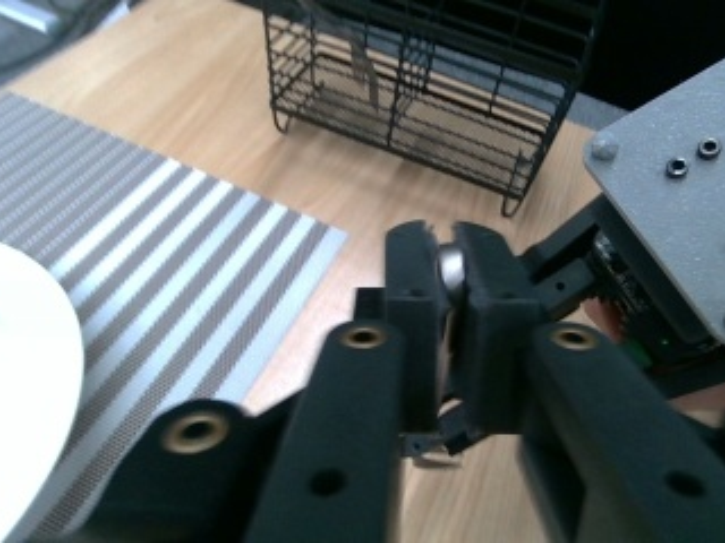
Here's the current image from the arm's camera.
(1) Relative to the camera, is the spot at column 667, row 297 farther off than the spot at column 155, row 164? Return JSON.
Solution: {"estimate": false}
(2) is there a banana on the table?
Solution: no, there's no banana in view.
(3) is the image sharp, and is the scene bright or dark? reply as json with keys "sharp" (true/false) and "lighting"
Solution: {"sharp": false, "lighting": "bright"}
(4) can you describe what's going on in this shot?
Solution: a black gripper with brass-colored inserts reaches over a light wood table, with its fingers close together. there's a striped grey and white placemat on the left with part of a white round item on it, and a black wire basket stands at the back. another mechanical part with a grey plate comes in from the right.
(5) Compare the depth of the point at column 361, row 55 and the spot at column 655, row 121; which is closer to the camera? Return JSON.
Solution: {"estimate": "spot at column 655, row 121"}
